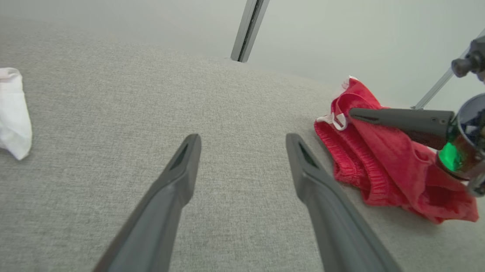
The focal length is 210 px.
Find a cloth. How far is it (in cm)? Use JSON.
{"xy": [385, 163], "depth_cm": 20.1}
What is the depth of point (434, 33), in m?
0.860
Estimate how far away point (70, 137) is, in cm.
16.7
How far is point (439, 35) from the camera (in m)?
0.868
